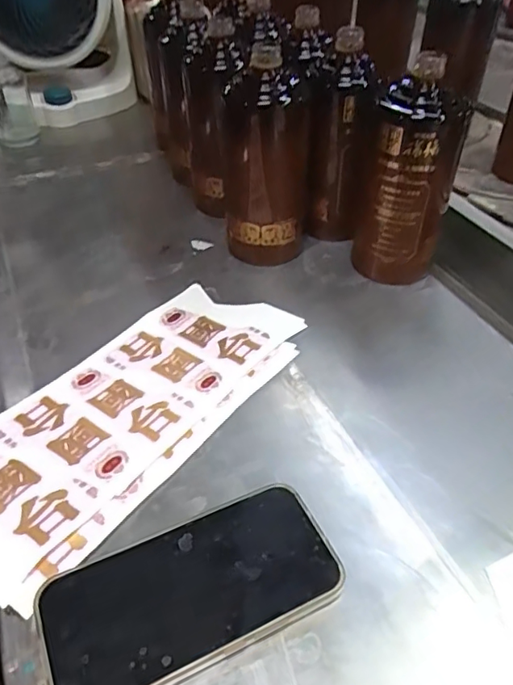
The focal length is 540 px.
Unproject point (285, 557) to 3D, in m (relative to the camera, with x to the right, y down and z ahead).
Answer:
(0.016, 0.122, 0.306)

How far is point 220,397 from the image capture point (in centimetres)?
41.3

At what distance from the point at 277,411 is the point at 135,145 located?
637 millimetres

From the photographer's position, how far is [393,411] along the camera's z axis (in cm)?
40.7

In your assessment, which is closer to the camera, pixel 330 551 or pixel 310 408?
pixel 330 551

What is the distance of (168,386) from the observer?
0.413 m

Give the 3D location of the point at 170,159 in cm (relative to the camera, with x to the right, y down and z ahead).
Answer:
(-11.1, -23.6, 69.6)

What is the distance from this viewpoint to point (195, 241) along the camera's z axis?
0.578 metres

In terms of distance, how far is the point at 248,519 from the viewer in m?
0.325

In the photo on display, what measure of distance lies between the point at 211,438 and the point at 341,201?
29.5cm

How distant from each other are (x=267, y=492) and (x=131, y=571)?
9.2 centimetres

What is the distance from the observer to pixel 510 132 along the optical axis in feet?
1.962

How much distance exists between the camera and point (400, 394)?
0.420 metres

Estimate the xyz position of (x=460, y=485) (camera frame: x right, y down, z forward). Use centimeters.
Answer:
(13.5, 9.4, 35.5)

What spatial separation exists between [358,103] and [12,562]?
1.478ft

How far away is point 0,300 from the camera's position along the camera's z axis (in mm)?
483

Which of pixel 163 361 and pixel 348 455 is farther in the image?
pixel 163 361

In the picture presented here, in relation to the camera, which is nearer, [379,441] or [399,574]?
[399,574]

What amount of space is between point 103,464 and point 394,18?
2.237 ft

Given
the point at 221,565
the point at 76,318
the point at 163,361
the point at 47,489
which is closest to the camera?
the point at 221,565

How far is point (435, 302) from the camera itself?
19.92 inches

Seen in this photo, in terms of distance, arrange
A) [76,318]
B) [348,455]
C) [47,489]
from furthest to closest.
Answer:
[76,318] > [348,455] > [47,489]

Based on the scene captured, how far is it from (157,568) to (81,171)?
1.772 ft
